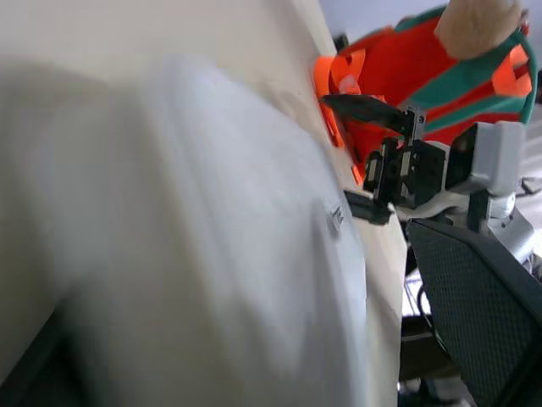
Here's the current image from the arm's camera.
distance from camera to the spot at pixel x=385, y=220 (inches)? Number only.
10.5
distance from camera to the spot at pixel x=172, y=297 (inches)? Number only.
2.7
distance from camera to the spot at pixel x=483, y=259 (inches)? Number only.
2.7
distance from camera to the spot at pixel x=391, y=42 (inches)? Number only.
17.2
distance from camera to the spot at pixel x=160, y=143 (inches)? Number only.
3.0
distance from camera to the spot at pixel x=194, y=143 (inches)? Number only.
3.3
